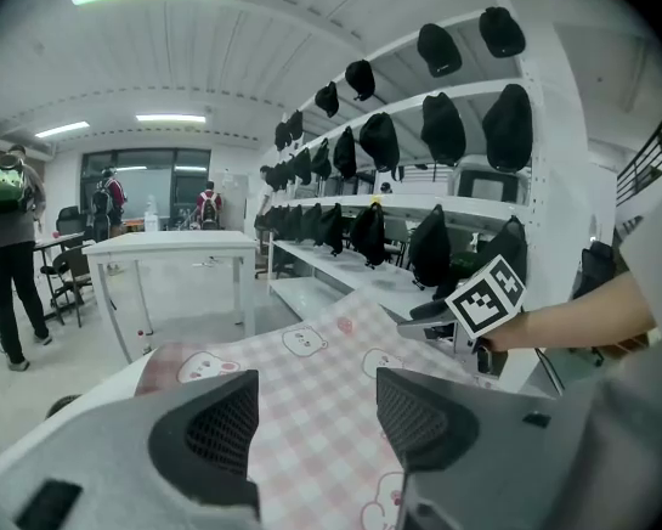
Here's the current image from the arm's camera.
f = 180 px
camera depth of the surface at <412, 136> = 0.857 meters
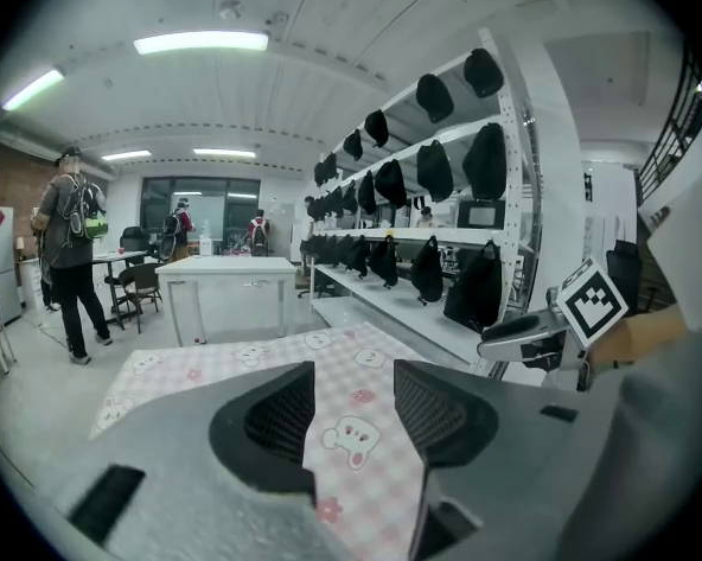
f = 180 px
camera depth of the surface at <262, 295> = 2.600 meters
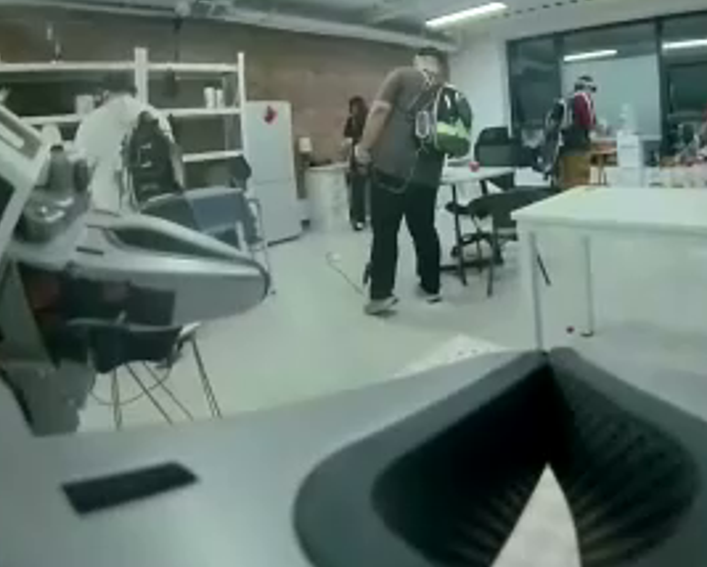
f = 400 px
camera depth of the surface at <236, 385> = 2.230 meters
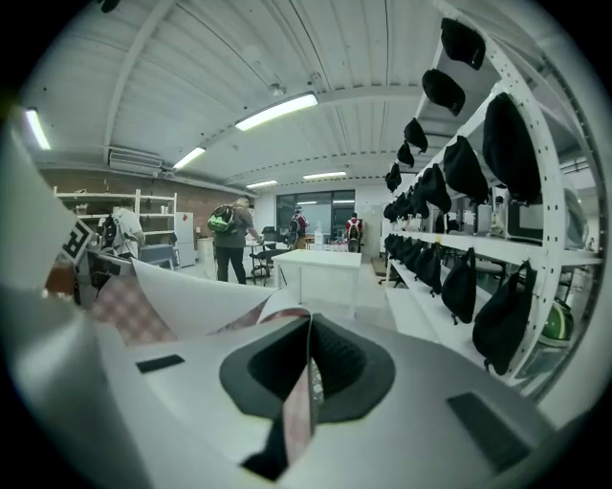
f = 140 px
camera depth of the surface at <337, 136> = 2.413 meters
